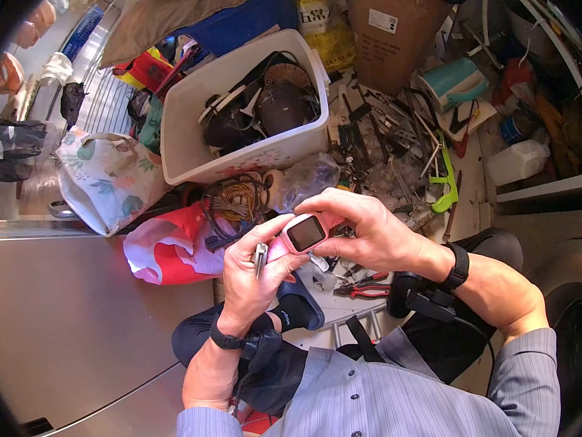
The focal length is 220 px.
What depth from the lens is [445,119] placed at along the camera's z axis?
61.8 centimetres

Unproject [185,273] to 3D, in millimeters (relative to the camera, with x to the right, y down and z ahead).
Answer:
(-259, 132, 492)

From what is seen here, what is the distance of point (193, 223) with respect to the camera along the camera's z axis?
52.8 cm

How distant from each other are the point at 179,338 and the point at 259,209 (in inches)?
17.48

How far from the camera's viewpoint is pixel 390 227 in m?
0.219

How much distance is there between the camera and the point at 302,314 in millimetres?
706

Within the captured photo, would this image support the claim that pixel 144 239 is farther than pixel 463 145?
No

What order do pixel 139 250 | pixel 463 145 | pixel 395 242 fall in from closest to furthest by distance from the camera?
pixel 395 242
pixel 139 250
pixel 463 145

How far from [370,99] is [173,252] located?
83.4 centimetres

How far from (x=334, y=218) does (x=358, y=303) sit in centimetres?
58.9

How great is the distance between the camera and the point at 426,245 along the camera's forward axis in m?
0.225

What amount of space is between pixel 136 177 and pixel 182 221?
0.843 feet

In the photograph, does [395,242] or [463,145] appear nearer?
[395,242]

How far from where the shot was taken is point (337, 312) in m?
0.754

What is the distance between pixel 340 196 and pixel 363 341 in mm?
356

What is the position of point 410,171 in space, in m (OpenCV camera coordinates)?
(0.365, -0.148, 0.606)

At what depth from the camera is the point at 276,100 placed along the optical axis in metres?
0.649

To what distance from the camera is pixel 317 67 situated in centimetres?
47.1

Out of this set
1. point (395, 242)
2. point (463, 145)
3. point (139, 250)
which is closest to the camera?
point (395, 242)

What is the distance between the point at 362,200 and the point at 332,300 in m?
0.624

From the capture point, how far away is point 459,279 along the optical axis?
20.7cm

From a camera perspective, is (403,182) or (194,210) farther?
(403,182)

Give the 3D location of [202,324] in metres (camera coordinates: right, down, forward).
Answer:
(-0.161, 0.190, 0.349)
